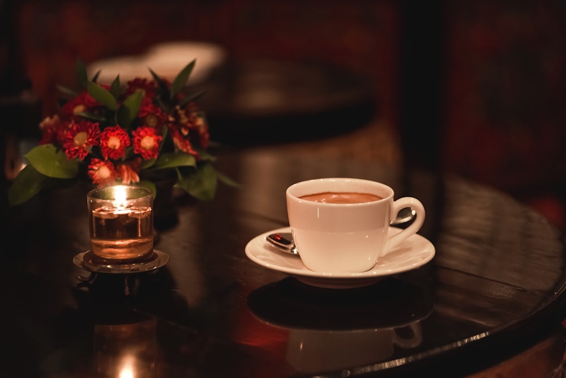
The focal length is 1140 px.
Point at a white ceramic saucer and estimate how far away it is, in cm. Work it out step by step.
Location: (381, 270)
Endpoints: (253, 261), (433, 256)
Size in pixels = sqrt((433 - 253)^2 + (261 - 256)^2) = 180 px
Physical size: about 14.5 cm
Depth = focal length * physical size / size in pixels = 1140 * 14.5 / 180 = 91.8 cm
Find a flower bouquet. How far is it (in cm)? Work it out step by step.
Location: (124, 138)
Endpoints: (25, 155), (207, 130)
Size in pixels = sqrt((207 - 25)^2 + (155 - 130)^2) = 184 px
Physical size: about 16.1 cm
Depth = focal length * physical size / size in pixels = 1140 * 16.1 / 184 = 99.8 cm
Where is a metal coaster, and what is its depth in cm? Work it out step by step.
Location: (120, 266)
Endpoints: (73, 263), (166, 262)
Size in pixels = sqrt((166 - 73)^2 + (263 - 262)^2) = 93 px
Physical size: about 7.5 cm
Depth = focal length * physical size / size in pixels = 1140 * 7.5 / 93 = 91.9 cm
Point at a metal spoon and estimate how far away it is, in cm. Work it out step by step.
Location: (290, 245)
Endpoints: (271, 243), (415, 214)
Size in pixels = sqrt((415 - 271)^2 + (243 - 214)^2) = 147 px
Physical size: about 12.2 cm
Depth = focal length * physical size / size in pixels = 1140 * 12.2 / 147 = 94.6 cm
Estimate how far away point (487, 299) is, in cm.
87.5
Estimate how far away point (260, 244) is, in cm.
94.7
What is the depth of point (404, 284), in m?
0.910
